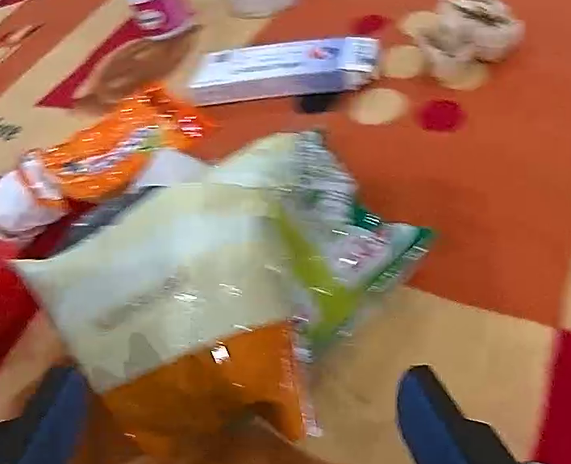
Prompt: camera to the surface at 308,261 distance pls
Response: About 184 mm.

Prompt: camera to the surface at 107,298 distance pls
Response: About 152 mm.

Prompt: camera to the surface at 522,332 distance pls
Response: About 192 mm.

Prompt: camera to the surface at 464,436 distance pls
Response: About 88 mm.

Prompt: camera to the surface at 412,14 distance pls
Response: About 358 mm.

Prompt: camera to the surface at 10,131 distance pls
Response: About 400 mm.

